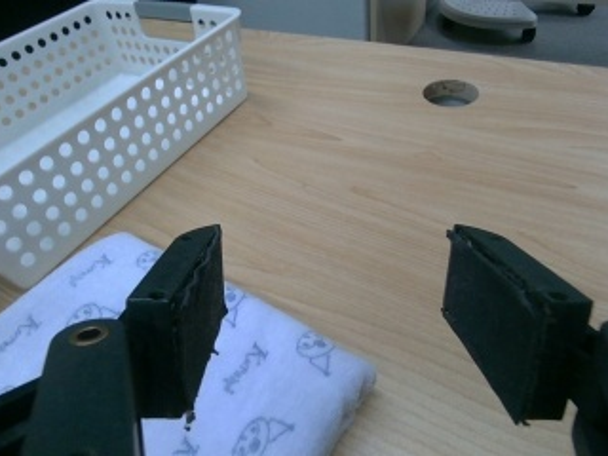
| pixel (x=339, y=234) distance to camera | 0.28 meters |
| pixel (x=369, y=175) depth estimate | 0.31 meters |
| nearest pick (pixel (x=266, y=282), pixel (x=472, y=392)) | pixel (x=472, y=392) |
